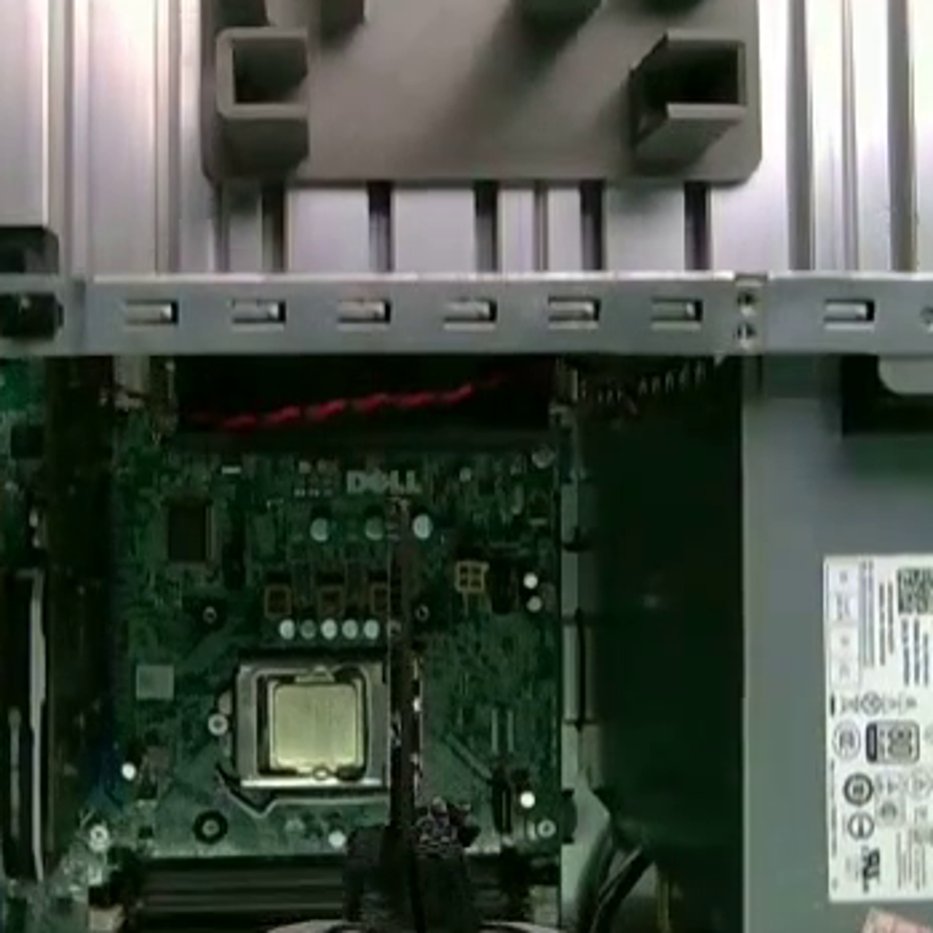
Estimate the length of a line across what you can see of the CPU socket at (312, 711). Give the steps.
Real span ≈ 4.5 cm
Endpoints: (312, 661), (312, 789)
Span in pixels = 789 − 661 = 128 px
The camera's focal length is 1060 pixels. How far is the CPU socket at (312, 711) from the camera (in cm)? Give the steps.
Depth = focal length × real span / span in pixels = 1060 × 4.5 / 128 = 37.3 cm
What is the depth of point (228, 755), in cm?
37.4
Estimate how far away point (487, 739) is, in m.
0.38
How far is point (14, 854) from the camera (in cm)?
30.4
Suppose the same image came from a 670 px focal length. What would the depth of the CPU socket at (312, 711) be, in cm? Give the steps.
Depth = focal length × real span / span in pixels = 670 × 4.5 / 128 = 23.6 cm
